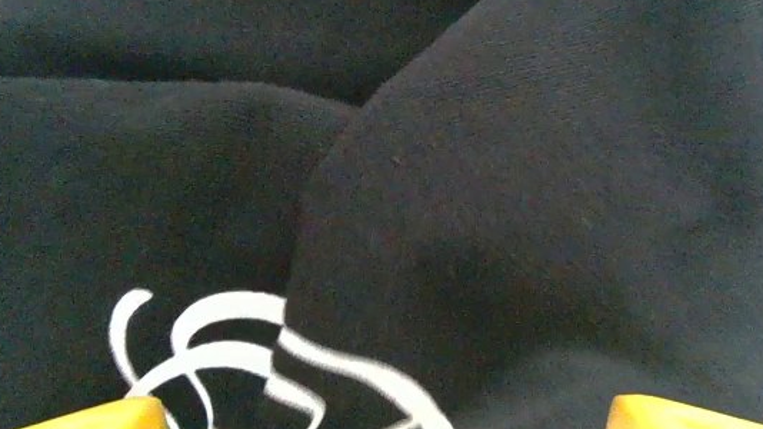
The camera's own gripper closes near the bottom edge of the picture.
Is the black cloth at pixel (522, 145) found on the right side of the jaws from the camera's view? Yes
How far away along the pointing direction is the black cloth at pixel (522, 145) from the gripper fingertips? About 30 mm
